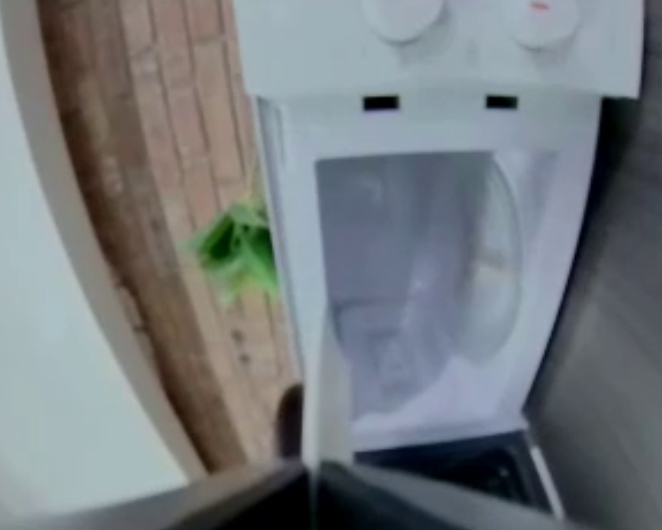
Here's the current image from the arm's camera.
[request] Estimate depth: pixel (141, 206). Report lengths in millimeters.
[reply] About 603 mm.
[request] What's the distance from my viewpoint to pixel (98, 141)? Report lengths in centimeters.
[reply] Depth: 54.5 cm.
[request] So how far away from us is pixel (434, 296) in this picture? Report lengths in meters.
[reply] The depth is 0.529 m.
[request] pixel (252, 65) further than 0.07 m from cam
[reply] Yes
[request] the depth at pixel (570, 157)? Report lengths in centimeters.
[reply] Close to 22.1 cm.
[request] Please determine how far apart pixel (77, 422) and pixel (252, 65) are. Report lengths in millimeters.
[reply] It's about 968 mm.
